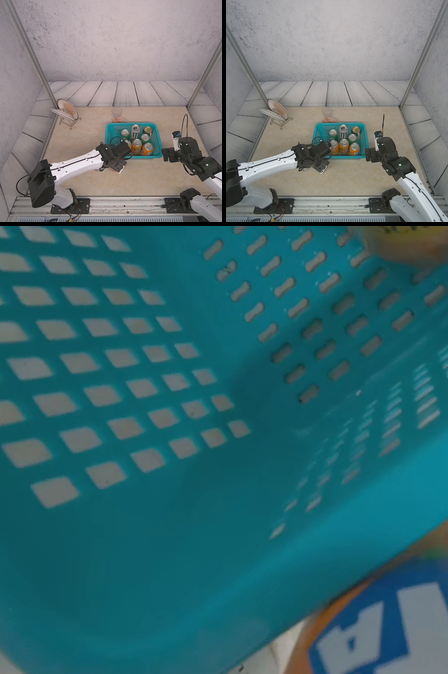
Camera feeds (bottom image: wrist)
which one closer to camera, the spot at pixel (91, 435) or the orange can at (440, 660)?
I'd say the orange can at (440, 660).

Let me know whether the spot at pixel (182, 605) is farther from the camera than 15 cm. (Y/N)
N

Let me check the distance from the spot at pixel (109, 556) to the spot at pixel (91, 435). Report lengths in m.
~0.03 m

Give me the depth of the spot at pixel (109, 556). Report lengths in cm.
I'd estimate 13 cm.

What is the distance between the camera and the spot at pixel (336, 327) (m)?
It's 0.18 m away.

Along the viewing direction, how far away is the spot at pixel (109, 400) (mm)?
Approximately 164 mm.

